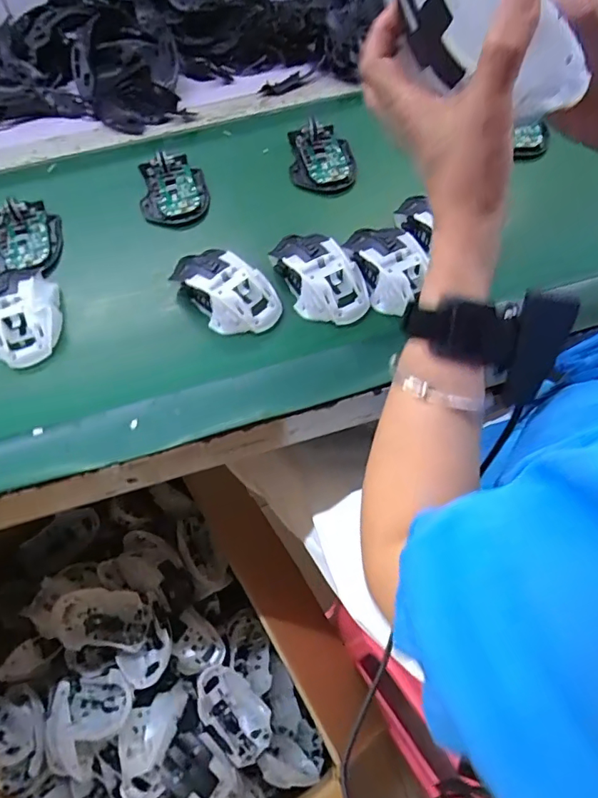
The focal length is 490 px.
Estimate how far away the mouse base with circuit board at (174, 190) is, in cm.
55.7
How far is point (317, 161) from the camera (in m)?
0.554
